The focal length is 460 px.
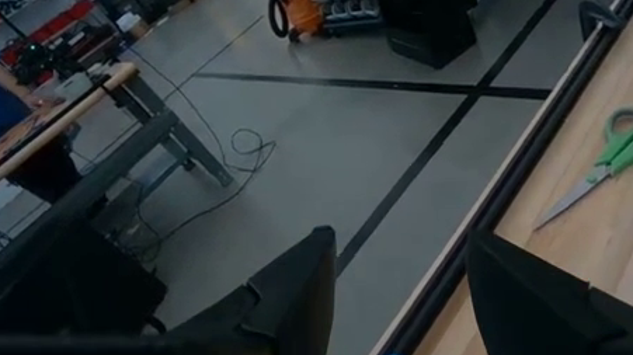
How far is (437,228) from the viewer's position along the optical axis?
5.381 feet

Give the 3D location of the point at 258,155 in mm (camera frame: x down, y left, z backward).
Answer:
(-136, 339, -2815)

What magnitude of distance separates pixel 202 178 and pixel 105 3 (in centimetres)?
356.1

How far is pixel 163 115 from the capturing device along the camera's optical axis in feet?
8.343

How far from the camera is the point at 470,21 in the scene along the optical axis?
252.4cm

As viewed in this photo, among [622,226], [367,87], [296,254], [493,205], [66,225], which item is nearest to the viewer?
[296,254]

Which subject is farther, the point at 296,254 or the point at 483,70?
the point at 483,70

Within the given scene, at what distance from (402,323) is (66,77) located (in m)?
2.599

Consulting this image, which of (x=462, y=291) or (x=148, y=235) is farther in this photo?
(x=148, y=235)

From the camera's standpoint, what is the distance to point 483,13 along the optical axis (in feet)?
8.492

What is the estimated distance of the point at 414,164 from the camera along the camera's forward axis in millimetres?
1969

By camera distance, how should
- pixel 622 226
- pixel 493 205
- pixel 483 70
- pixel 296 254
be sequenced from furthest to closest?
pixel 483 70
pixel 493 205
pixel 622 226
pixel 296 254

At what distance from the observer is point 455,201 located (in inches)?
66.39

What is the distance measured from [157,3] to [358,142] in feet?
14.134

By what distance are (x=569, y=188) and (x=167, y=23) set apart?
6115 millimetres

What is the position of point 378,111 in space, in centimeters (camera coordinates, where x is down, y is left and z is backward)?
(-35.7, -33.9, -244.2)

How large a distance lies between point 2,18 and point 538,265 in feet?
19.267

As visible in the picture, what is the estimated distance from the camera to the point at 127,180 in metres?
3.062

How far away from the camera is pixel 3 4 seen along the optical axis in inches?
193.43

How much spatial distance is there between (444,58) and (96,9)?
14.743 ft

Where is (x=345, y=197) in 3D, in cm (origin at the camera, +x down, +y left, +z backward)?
(8.9, -14.0, -207.5)

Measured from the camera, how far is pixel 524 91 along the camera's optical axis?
190.6 cm

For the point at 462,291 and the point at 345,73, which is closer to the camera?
the point at 462,291
